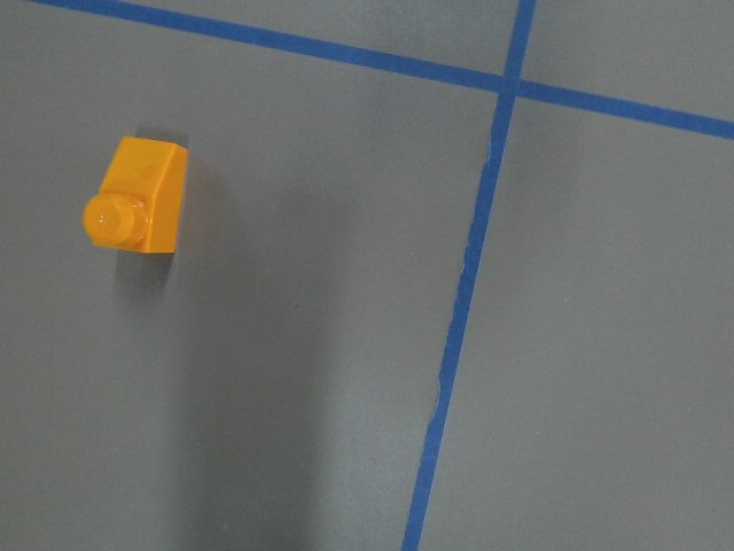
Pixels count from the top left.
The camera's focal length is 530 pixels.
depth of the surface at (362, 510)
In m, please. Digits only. 0.329
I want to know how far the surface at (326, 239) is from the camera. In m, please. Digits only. 0.320
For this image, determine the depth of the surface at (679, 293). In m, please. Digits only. 0.318
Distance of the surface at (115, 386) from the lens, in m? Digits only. 0.327
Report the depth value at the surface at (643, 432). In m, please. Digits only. 0.323
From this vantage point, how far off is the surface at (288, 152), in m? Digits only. 0.317
